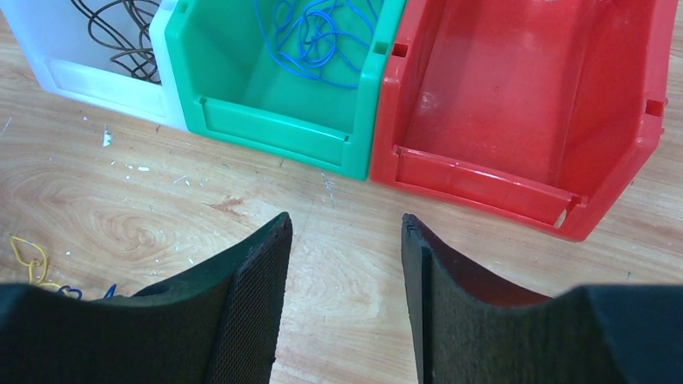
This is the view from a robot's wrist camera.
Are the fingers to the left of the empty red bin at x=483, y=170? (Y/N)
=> Y
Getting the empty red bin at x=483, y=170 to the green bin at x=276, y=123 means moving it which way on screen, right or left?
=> left
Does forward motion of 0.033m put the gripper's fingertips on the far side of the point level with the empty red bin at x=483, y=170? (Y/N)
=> N
